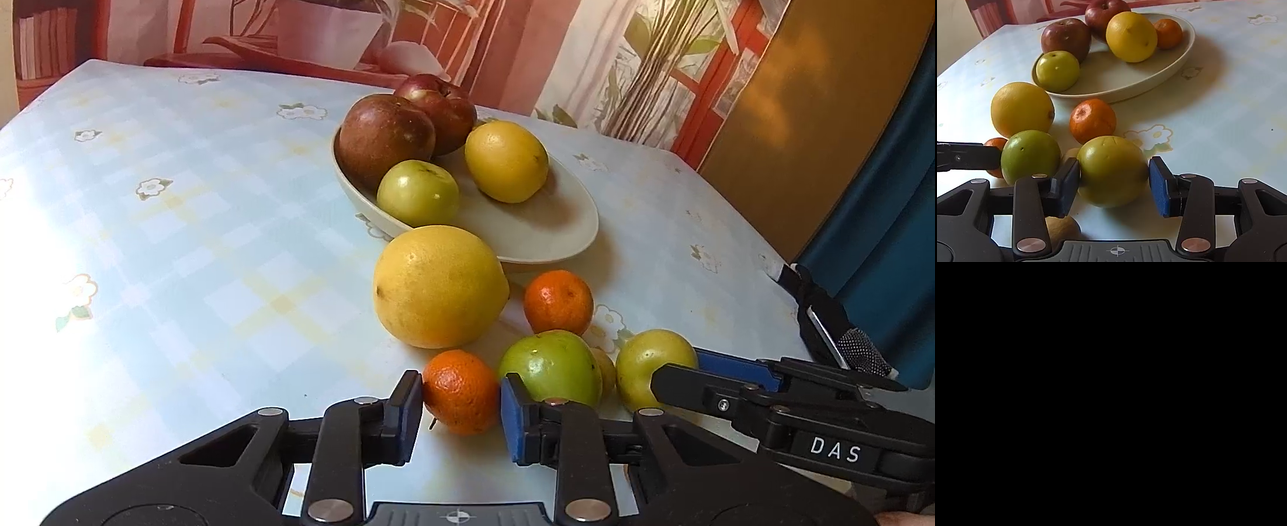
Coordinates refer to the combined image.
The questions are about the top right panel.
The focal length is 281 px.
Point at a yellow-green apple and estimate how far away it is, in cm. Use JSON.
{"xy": [1111, 170], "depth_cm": 12.7}
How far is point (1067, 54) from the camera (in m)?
0.302
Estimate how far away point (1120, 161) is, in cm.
12.9
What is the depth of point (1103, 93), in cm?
24.5
